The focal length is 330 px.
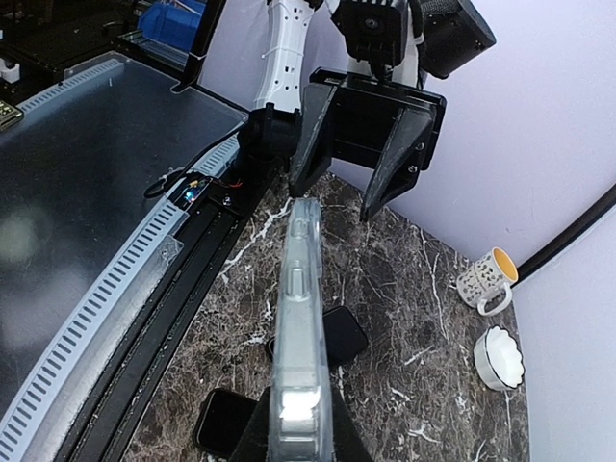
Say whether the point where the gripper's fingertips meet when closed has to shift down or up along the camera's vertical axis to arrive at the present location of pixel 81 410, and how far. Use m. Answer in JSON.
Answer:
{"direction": "down", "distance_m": 0.130}

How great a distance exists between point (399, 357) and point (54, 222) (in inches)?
21.37

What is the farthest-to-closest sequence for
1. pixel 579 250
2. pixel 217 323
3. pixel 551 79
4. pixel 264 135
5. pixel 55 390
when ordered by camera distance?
pixel 579 250 → pixel 551 79 → pixel 264 135 → pixel 217 323 → pixel 55 390

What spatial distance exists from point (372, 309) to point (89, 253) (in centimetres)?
42.6

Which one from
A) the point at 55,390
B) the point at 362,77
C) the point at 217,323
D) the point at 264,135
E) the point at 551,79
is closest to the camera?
the point at 362,77

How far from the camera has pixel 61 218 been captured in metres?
0.363

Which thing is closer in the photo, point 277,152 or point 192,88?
point 277,152

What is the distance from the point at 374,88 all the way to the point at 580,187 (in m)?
0.766

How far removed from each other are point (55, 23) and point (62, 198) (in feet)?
9.554

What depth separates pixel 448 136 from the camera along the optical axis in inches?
25.43

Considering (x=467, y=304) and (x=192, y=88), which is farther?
(x=192, y=88)

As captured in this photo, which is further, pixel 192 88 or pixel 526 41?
pixel 192 88

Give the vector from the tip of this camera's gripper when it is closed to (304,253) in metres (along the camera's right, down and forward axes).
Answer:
(0.001, -0.045, 0.012)

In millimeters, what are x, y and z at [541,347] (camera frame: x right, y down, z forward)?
(593, 284, 621)

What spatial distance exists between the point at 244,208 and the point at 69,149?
0.312 meters

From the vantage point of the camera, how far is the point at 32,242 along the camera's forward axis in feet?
1.062

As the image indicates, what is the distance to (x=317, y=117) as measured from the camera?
200 millimetres

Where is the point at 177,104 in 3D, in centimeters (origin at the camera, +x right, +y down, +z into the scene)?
(-25.5, -26.8, 62.6)

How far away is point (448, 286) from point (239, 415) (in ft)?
1.701

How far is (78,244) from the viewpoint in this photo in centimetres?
35.7

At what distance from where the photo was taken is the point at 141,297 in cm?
36.2

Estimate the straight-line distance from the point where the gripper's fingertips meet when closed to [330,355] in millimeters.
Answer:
350

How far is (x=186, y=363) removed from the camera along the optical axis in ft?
1.117

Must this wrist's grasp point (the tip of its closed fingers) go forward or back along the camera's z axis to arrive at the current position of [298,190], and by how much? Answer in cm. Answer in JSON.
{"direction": "forward", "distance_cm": 10.1}

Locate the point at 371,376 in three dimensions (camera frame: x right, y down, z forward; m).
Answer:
(0.104, 0.208, 0.436)

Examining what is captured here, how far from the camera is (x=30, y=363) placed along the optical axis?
24.9 centimetres

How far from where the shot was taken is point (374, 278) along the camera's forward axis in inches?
22.28
